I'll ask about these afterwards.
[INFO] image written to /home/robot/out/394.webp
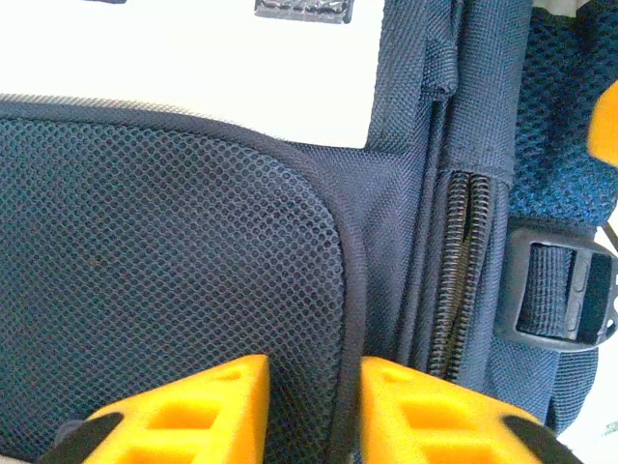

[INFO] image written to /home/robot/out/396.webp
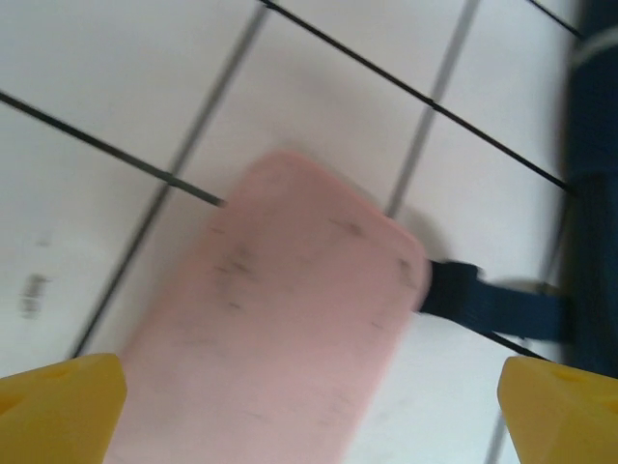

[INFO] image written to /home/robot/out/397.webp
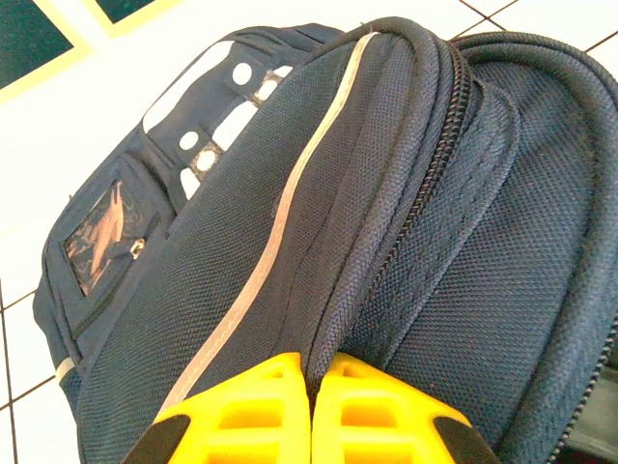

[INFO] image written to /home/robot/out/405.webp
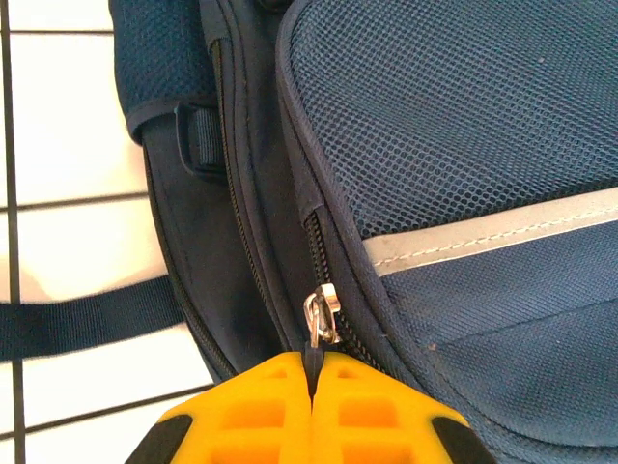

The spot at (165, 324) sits eighteen centimetres from the camera.
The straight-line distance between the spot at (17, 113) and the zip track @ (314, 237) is nineteen centimetres.
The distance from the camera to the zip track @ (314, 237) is ten centimetres.
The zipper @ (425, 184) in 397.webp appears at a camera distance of nine centimetres.
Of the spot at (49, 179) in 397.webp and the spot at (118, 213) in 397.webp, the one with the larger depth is the spot at (49, 179) in 397.webp.
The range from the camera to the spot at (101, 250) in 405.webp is nineteen centimetres.
